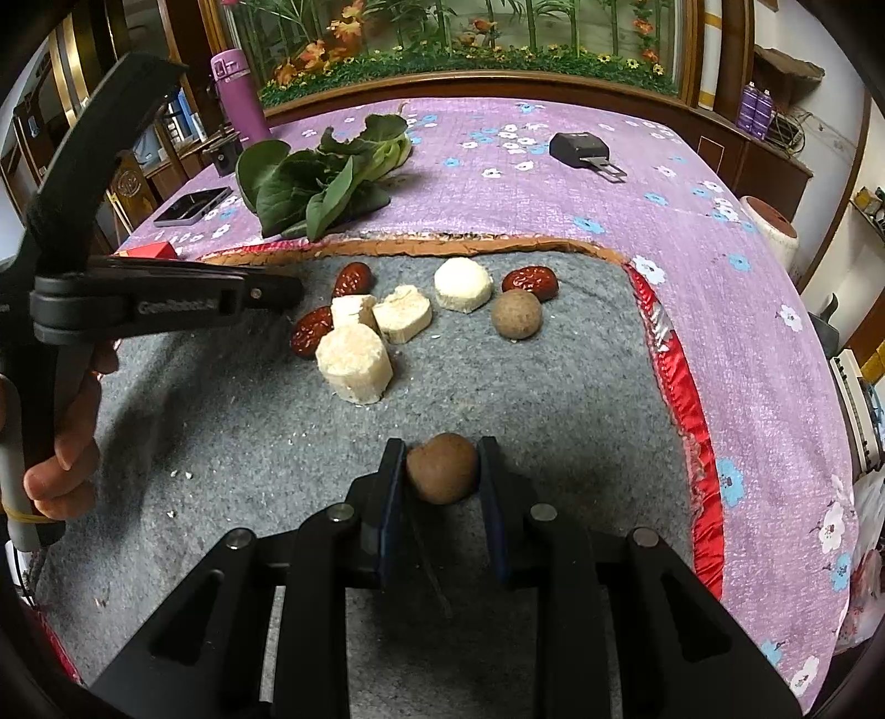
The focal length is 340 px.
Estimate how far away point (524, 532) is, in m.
0.072
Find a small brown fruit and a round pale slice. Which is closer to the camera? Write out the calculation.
Small brown fruit: pixel (443, 468), depth ≈ 10.2 cm
Round pale slice: pixel (352, 355), depth ≈ 12.4 cm
Depths: 10.2 < 12.4
Closer: small brown fruit
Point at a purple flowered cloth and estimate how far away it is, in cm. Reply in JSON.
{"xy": [480, 168], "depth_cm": 26.9}
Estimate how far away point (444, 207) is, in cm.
22.4
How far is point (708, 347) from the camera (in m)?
0.138
